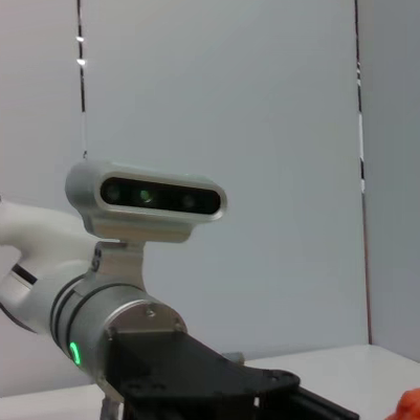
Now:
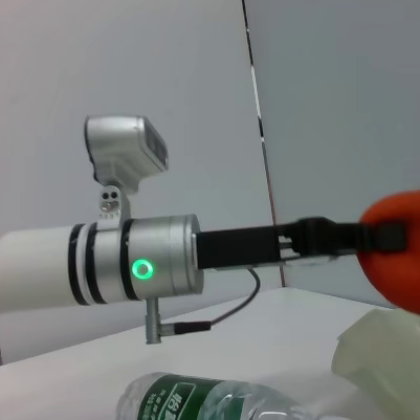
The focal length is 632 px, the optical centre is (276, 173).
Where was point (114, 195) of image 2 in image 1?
moved
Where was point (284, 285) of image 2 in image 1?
[370, 341]
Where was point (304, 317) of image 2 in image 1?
[387, 383]
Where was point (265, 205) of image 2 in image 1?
[358, 258]
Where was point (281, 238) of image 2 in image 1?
moved
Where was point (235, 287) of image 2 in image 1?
[319, 337]
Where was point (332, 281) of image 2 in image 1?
out of view
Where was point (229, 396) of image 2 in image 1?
out of view
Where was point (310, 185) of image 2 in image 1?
[407, 245]
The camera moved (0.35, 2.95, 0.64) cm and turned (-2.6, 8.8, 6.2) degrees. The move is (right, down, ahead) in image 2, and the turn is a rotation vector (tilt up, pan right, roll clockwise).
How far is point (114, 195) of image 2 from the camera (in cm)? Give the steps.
In image 1: it moved, so can't triangulate
Estimated depth ≈ 45.5 cm
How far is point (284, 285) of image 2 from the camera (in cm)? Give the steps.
In image 1: (370, 341)
Lens distortion: small
Corrected for the turn = (370, 341) rotated by (2.6, -8.8, -6.2) degrees = (288, 303)
Shift in y = 303 - 285 = 18 px
Pixels from centre = 303 - 173 = 130 px
Depth = (focal length * move down - pixels from centre * move ahead) / shift = (632 * 2.95 - 130 * 0.64) / 18 = (1864.4 - 83.2) / 18 = 1781.2 / 18 = 99.0 cm
